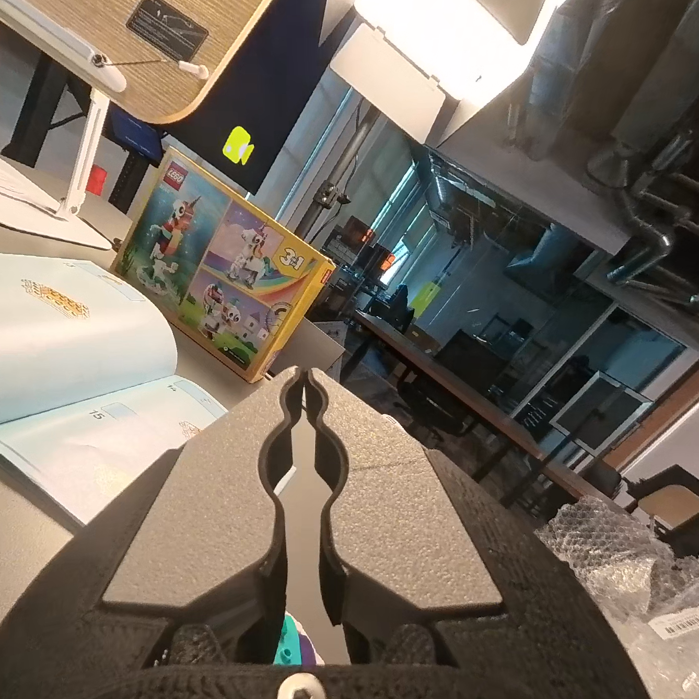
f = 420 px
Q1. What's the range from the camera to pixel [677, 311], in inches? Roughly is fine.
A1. Somewhere near 213 in.

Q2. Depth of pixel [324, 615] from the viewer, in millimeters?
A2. About 204 mm from the camera.

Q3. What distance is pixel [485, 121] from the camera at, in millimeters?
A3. Close to 5027 mm.

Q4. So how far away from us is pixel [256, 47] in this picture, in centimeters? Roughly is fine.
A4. Close to 183 cm.

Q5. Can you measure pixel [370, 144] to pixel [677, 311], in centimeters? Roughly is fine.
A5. About 403 cm, straight-line.

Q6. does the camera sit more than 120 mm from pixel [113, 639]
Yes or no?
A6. no

